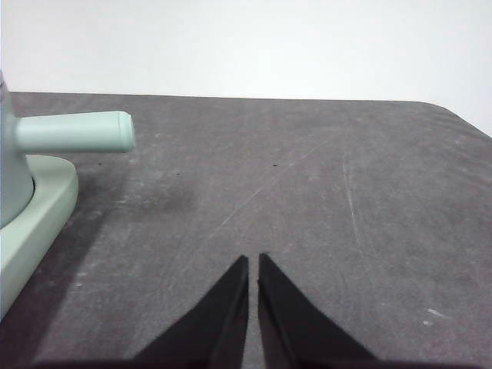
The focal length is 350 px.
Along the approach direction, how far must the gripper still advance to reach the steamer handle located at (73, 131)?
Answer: Approx. 146 millimetres.
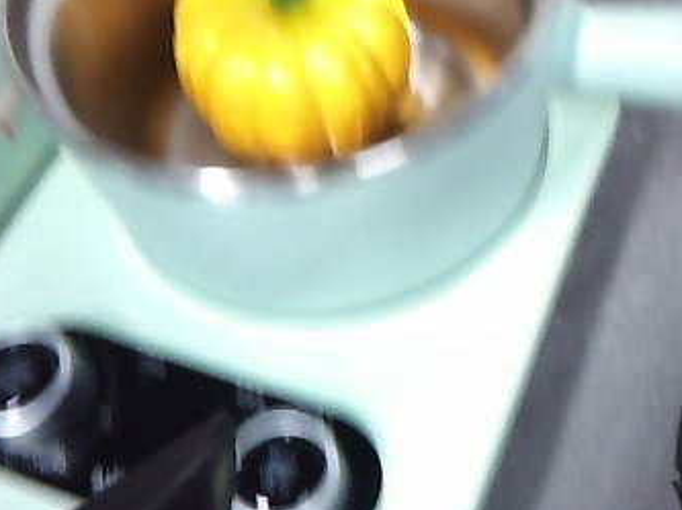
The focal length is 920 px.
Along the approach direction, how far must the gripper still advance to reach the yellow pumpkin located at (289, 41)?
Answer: Approx. 188 millimetres.
